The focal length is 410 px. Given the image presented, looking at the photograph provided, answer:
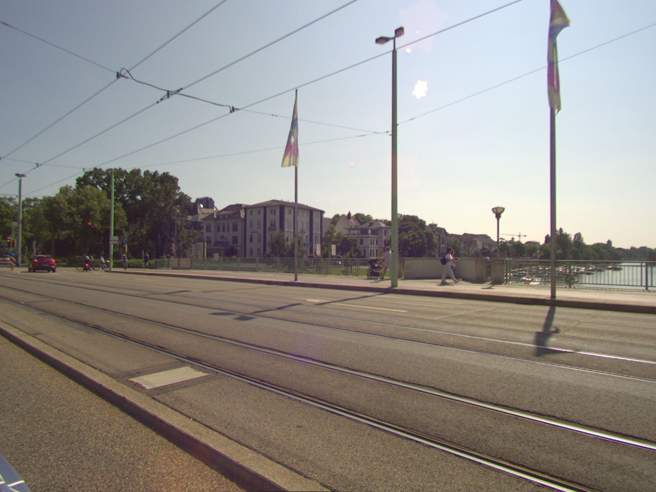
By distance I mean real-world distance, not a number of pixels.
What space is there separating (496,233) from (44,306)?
699 inches

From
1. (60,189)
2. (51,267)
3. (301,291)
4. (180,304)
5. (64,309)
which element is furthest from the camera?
(60,189)

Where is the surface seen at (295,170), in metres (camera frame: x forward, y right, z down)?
(21.54, -1.75, -3.86)

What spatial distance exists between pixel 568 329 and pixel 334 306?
19.3ft

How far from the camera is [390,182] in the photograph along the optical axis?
17.8 meters

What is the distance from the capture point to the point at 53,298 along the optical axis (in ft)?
42.7

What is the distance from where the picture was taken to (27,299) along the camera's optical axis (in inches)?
496

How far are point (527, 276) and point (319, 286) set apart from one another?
9.36 metres

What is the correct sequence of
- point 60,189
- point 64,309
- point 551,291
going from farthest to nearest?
point 60,189
point 551,291
point 64,309

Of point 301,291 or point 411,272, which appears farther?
point 411,272

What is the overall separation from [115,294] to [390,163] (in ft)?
39.5

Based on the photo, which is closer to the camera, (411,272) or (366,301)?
(366,301)

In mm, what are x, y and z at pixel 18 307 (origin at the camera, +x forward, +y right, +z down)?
(10517, -8262, 1597)

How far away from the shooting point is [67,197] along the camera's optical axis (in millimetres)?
67347

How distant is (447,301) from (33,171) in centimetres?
1828

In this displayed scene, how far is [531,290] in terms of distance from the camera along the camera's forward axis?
16.3m

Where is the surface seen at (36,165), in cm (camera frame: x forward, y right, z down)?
(1715, -1270, -340)

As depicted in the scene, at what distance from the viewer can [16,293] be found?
14.7 m

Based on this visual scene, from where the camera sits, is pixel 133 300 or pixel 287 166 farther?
pixel 287 166

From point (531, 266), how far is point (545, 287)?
4.87 feet

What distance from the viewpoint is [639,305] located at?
11954 mm

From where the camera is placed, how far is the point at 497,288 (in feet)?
55.8

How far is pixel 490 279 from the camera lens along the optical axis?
1953cm
